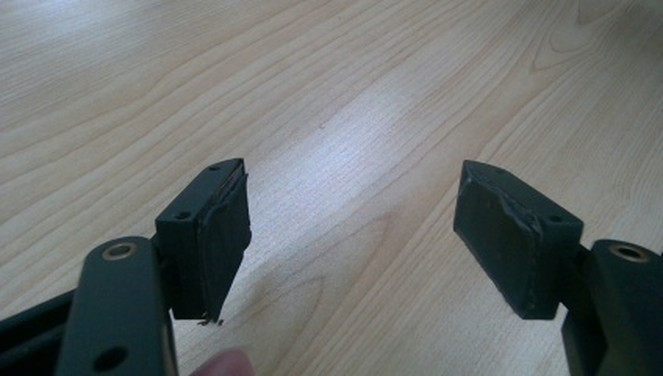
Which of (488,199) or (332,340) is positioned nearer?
(488,199)

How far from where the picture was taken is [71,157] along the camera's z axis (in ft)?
0.471

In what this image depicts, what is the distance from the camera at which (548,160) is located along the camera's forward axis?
0.173 metres

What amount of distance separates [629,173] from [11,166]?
288 millimetres

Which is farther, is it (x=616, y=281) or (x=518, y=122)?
(x=518, y=122)

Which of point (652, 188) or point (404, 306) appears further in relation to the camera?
point (652, 188)

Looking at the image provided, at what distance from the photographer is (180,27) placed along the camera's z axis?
0.187m

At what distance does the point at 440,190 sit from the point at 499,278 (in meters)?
0.075

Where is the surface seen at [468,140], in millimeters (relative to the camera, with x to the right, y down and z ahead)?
(70, -25, 173)

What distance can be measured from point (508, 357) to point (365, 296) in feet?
0.190

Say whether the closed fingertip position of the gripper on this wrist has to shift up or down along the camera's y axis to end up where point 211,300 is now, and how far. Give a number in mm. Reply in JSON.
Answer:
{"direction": "down", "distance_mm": 31}

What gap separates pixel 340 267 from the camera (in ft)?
0.443

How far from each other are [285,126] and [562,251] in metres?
0.125

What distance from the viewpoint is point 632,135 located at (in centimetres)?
18.8

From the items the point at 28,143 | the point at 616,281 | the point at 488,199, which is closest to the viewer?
the point at 616,281

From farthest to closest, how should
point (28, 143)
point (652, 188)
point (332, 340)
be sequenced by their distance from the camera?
1. point (652, 188)
2. point (28, 143)
3. point (332, 340)

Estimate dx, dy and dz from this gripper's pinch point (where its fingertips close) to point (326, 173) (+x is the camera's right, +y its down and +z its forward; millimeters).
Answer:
(-7, -2, 47)

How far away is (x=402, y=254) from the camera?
0.140 metres

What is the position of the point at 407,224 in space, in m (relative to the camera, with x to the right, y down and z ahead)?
(0.033, 0.016, 0.147)

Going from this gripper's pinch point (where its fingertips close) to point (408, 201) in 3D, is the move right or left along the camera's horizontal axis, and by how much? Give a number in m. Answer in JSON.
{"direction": "right", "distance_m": 0.030}

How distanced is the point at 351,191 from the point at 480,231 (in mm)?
67

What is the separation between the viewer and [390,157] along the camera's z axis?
162 mm

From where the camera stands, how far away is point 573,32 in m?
0.228

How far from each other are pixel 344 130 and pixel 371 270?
69mm

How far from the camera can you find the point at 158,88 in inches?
6.52

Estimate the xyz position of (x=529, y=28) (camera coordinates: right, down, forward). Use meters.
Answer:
(0.131, -0.106, 0.223)

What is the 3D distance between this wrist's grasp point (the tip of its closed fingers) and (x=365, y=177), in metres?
0.049
